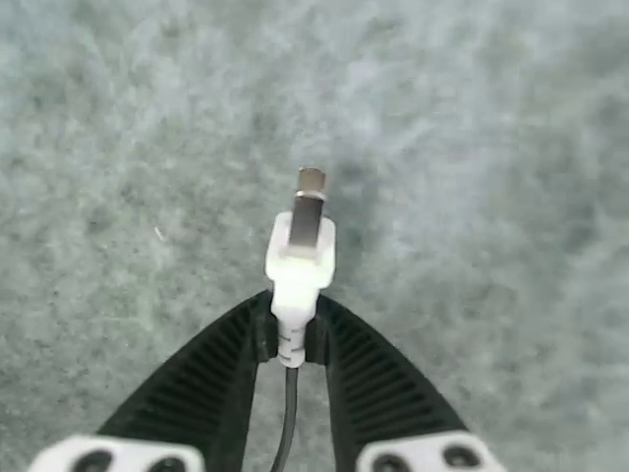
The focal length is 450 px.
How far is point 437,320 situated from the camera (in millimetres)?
139

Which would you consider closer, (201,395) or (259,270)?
(201,395)

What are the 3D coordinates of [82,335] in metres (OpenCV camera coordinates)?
(-0.069, 0.032, 0.136)

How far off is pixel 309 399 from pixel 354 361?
55mm

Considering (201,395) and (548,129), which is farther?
(548,129)

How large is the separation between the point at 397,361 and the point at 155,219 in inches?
2.86

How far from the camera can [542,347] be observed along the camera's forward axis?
0.15 metres

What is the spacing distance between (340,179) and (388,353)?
4.6 centimetres

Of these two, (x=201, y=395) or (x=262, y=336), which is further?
(x=262, y=336)

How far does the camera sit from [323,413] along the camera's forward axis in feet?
0.50

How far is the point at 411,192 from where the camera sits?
0.396 feet

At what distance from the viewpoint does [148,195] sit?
11.8 centimetres

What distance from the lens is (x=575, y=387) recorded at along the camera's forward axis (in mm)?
155

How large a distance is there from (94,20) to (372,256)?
3.56 inches

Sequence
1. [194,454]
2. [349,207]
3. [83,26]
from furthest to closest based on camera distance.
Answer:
[349,207]
[83,26]
[194,454]

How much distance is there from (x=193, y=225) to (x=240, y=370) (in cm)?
4.3

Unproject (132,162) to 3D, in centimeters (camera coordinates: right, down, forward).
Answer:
(-4.6, -1.8, 11.5)

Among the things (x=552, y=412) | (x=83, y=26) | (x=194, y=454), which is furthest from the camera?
(x=552, y=412)

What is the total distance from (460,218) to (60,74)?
0.353ft

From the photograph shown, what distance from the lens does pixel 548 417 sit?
161 mm

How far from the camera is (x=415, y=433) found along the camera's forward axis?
8.4 cm

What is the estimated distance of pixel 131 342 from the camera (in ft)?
0.45

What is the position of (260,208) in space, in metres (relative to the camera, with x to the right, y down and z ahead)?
(-0.014, -0.006, 0.122)
